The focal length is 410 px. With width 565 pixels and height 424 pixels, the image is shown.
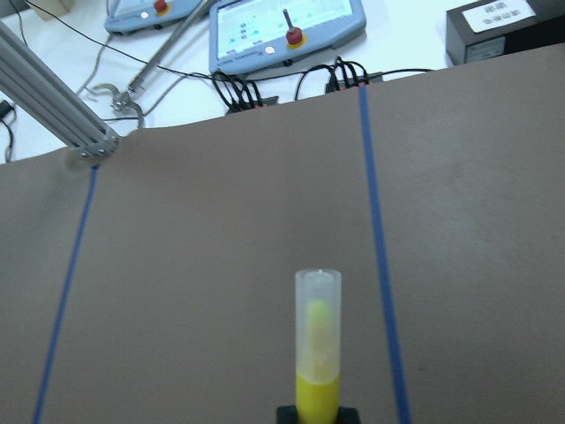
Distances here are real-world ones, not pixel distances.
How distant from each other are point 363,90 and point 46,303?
0.511 meters

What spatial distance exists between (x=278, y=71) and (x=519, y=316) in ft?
1.873

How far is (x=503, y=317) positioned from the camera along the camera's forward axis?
35.9cm

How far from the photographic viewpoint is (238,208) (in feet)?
1.691

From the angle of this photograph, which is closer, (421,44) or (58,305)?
(58,305)

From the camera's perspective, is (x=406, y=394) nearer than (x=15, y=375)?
Yes

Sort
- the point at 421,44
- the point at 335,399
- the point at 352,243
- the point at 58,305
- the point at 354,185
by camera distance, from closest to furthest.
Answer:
the point at 335,399
the point at 352,243
the point at 354,185
the point at 58,305
the point at 421,44

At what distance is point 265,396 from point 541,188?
339 mm

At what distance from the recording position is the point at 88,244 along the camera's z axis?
57.3 cm

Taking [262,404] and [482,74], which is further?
[482,74]

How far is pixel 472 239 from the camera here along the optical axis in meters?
0.400

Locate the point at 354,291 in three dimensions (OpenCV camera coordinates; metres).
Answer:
(0.073, 0.083, 0.415)

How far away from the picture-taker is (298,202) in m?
0.490

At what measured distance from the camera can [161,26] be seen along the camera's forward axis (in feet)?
3.176

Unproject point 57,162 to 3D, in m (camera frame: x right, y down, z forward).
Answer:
(-0.382, -0.081, 0.691)

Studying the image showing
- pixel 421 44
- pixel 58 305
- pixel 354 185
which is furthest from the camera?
pixel 421 44

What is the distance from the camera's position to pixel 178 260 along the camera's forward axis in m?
0.507

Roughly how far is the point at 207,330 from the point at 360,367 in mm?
171

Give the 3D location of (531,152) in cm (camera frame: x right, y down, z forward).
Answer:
(25.8, -6.0, 42.3)

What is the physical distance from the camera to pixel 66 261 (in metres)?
0.572

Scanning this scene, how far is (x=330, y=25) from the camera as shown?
73.4 cm

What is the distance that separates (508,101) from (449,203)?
0.146m

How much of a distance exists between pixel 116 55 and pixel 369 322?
917mm
